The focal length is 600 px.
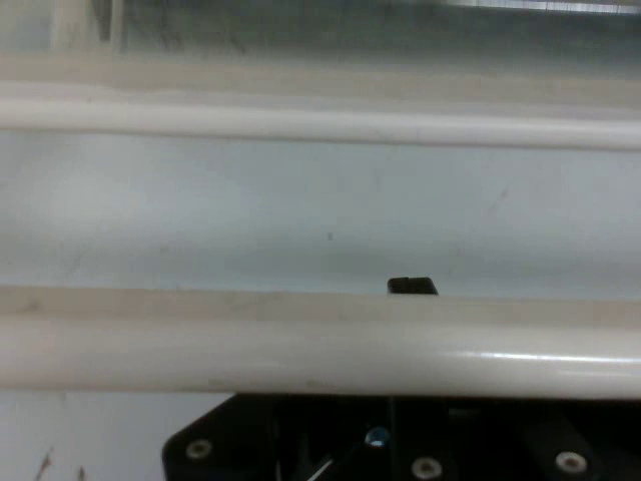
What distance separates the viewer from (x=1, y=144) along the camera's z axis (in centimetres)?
25.5

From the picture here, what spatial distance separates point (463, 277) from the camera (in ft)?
0.88

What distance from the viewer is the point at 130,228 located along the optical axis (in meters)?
0.26

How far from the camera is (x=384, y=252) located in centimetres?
26.5

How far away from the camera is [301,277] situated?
26.3 centimetres

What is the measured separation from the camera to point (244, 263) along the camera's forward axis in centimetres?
26.1

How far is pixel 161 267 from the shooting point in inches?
10.19

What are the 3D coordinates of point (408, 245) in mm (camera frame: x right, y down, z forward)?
(38, 2, 265)

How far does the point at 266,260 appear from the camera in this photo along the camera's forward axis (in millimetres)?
261

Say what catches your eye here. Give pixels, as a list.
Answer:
- handle (322, 356)
